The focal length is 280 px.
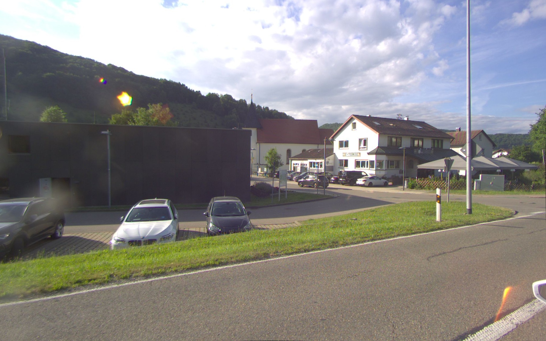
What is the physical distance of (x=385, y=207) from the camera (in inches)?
612

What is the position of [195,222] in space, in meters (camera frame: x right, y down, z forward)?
(-3.89, 2.38, 13.74)

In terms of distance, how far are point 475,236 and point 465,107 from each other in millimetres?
6483

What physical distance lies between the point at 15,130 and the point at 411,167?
43.9 m

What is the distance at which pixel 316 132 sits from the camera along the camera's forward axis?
7357 cm

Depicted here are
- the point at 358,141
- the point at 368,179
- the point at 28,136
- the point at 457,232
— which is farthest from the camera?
the point at 358,141

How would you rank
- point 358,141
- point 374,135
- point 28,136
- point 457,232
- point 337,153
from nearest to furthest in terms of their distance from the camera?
point 457,232 → point 28,136 → point 374,135 → point 358,141 → point 337,153

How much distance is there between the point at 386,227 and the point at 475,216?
4326 millimetres

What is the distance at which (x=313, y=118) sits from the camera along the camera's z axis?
76.2m

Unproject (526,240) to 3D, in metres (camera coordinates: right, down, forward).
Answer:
(5.69, 1.47, 6.33)

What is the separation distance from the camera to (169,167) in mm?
21260

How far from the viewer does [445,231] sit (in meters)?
7.40

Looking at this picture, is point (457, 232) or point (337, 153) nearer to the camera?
point (457, 232)

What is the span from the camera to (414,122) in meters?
48.5

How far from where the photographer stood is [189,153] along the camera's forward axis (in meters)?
21.6

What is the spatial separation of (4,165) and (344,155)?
4022cm

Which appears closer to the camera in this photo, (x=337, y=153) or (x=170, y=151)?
(x=170, y=151)

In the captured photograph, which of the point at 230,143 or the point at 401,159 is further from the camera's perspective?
the point at 401,159

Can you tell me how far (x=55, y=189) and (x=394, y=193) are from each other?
26536 mm

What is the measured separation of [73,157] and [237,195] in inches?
467

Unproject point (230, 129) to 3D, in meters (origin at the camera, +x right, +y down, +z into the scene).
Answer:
(-3.52, -3.29, 22.29)

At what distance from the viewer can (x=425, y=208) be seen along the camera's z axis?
14.7 m

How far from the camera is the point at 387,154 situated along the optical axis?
40.9 metres
